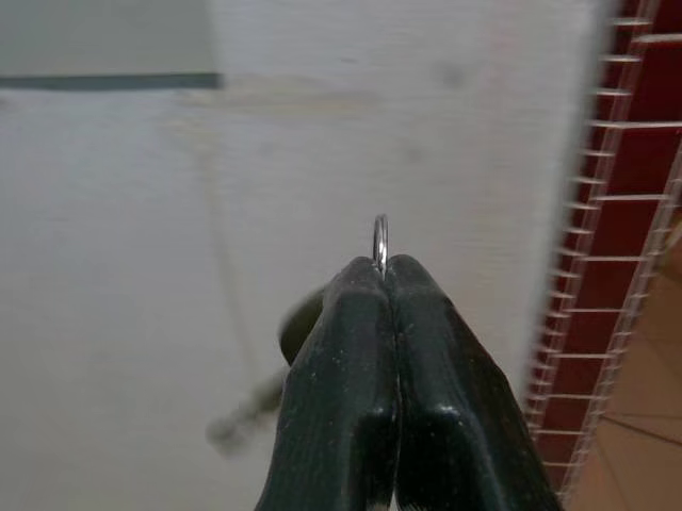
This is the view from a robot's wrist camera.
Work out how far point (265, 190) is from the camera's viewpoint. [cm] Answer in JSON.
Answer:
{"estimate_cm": 37}
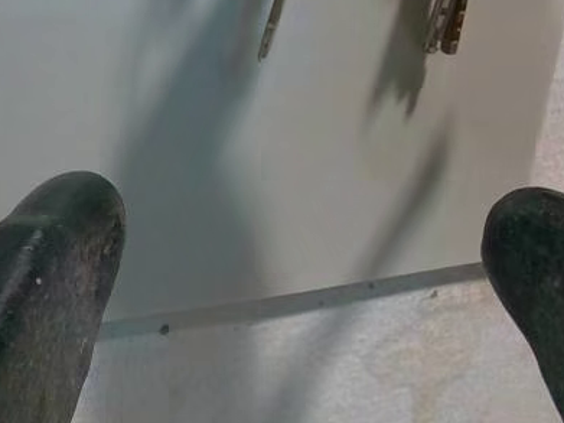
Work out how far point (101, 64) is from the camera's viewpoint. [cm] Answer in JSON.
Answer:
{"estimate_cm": 16}
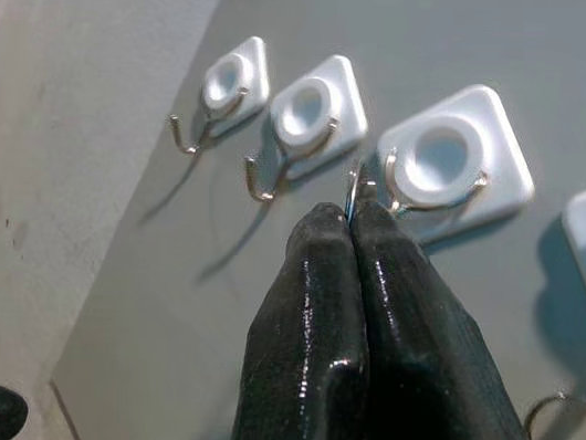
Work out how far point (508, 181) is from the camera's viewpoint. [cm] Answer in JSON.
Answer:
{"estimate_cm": 12}
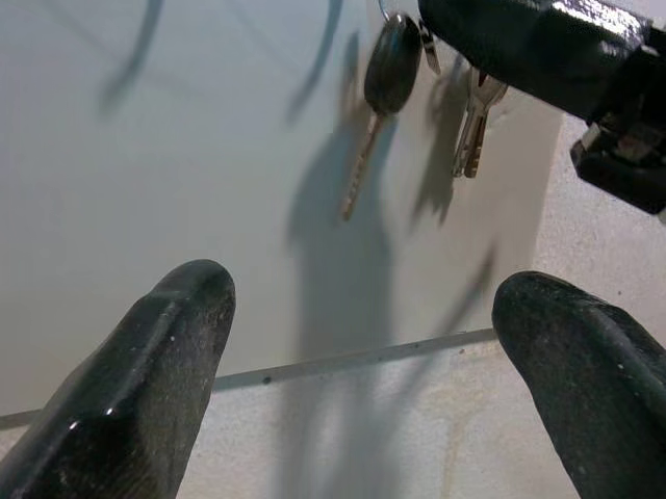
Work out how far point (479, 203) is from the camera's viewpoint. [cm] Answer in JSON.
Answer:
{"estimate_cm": 22}
